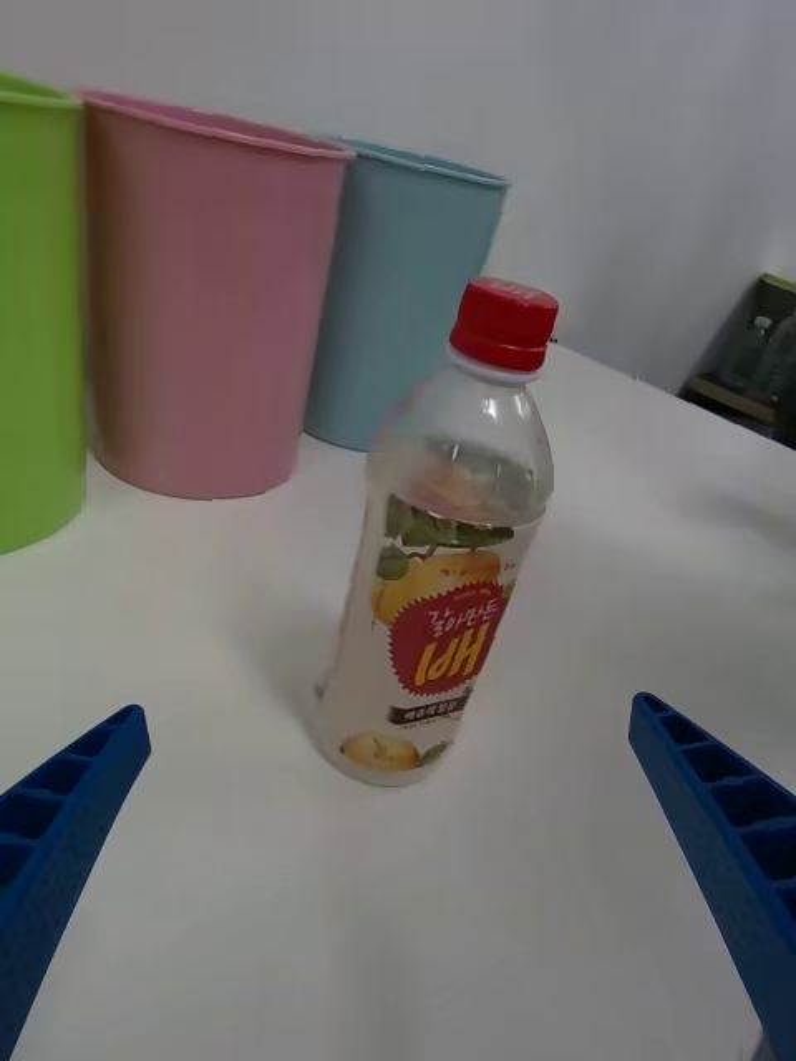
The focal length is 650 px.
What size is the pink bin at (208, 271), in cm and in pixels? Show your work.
Real size ≈ 26.5 cm
Edges: (151, 489), (219, 117)
Size in pixels = √((219 − 151)² + (489 − 117)²) = 378 px
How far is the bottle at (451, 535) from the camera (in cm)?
23.4
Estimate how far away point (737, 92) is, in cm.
98.4
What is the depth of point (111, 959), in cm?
21.0
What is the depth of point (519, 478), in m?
0.215
